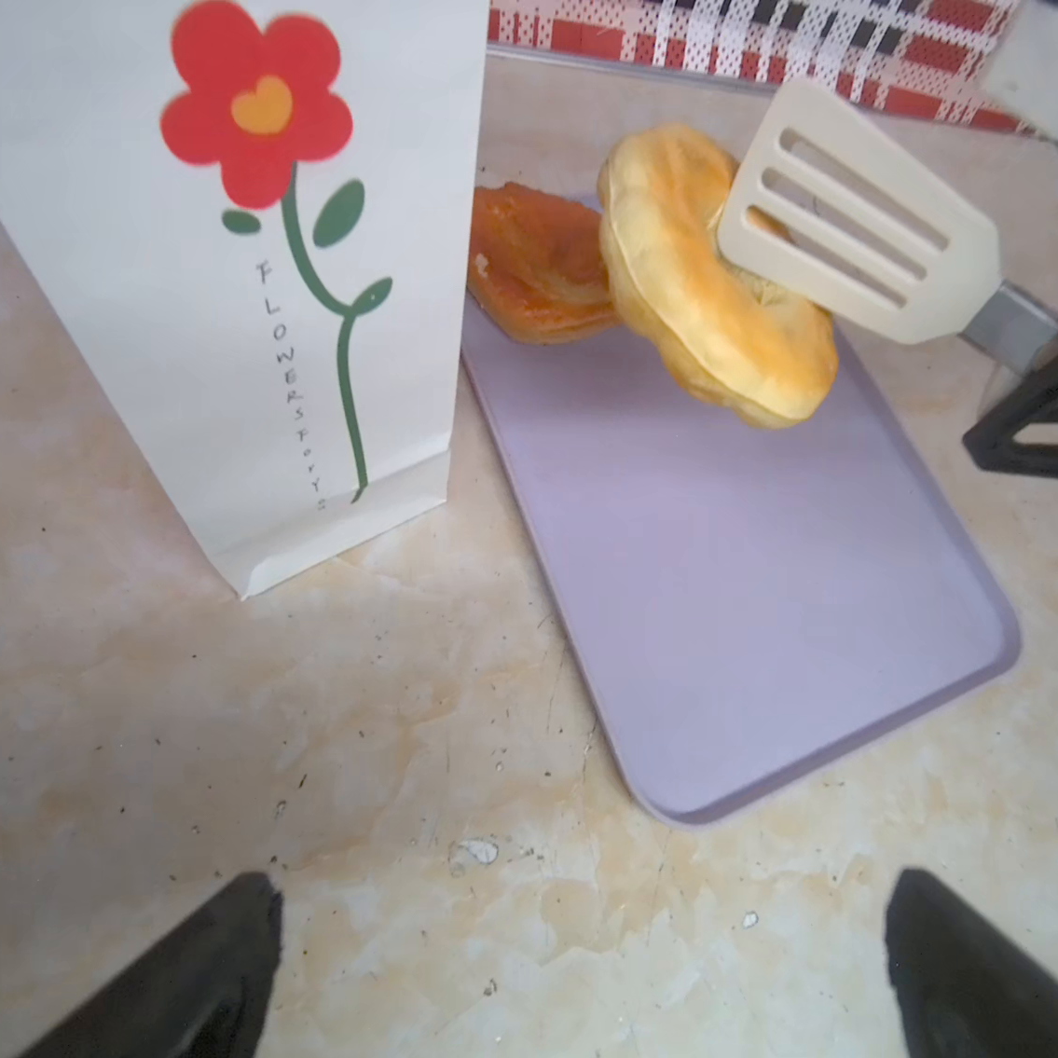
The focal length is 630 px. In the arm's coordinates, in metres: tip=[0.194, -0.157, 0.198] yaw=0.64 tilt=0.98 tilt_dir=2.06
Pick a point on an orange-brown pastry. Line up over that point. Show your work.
Orange-brown pastry: at (537, 262)
Spot straight below the gripper: (471, 915)
Gap right in the picture ≈ 0.010 m
Gap up in the picture ≈ 0.313 m
Picture right, in the arm's axes = (cos(yaw), sin(yaw)) = (cos(0.64), sin(0.64)) = (0.802, 0.597)
Picture up, in the arm's axes = (-sin(yaw), cos(yaw)) = (-0.597, 0.802)
Move = gap right × picture right + gap up × picture up = 0.010 × (0.802, 0.597) + 0.313 × (-0.597, 0.802) = (-0.179, 0.257) m
Target = tip + move = (0.194, -0.157) + (-0.179, 0.257) = (0.015, 0.100) m
Length of the move = √((-0.179)² + 0.257²) = 0.313 m
Lined up already (within 0.02 m)? 0.313 ≥ 0.02, so no
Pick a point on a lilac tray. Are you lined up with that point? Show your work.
Lilac tray: at (739, 581)
Spot straight below the gripper: (471, 915)
Gap right in the picture ≈ 0.135 m
Gap up in the picture ≈ 0.153 m
Picture right, in the arm's axes = (cos(yaw), sin(yaw)) = (cos(0.64), sin(0.64)) = (0.802, 0.597)
Picture up, in the arm's axes = (-sin(yaw), cos(yaw)) = (-0.597, 0.802)
Move = gap right × picture right + gap up × picture up = 0.135 × (0.802, 0.597) + 0.153 × (-0.597, 0.802) = (0.017, 0.203) m
Target = tip + move = (0.194, -0.157) + (0.017, 0.203) = (0.211, 0.046) m
Length of the move = √(0.017² + 0.203²) = 0.204 m
Lined up (within 0.02 m)? 0.204 ≥ 0.02, so no
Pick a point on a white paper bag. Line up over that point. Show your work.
White paper bag: at (138, 290)
Spot straight below the gripper: (471, 915)
Gap right in the picture ≈ -0.101 m
Gap up in the picture ≈ 0.122 m
Picture right, in the arm's axes = (cos(yaw), sin(yaw)) = (cos(0.64), sin(0.64)) = (0.802, 0.597)
Picture up, in the arm's axes = (-sin(yaw), cos(yaw)) = (-0.597, 0.802)
Move = gap right × picture right + gap up × picture up = -0.101 × (0.802, 0.597) + 0.122 × (-0.597, 0.802) = (-0.154, 0.038) m
Target = tip + move = (0.194, -0.157) + (-0.154, 0.038) = (0.040, -0.119) m
Length of the move = √((-0.154)² + 0.038²) = 0.159 m
Lined up already (within 0.02 m)? 0.159 ≥ 0.02, so no
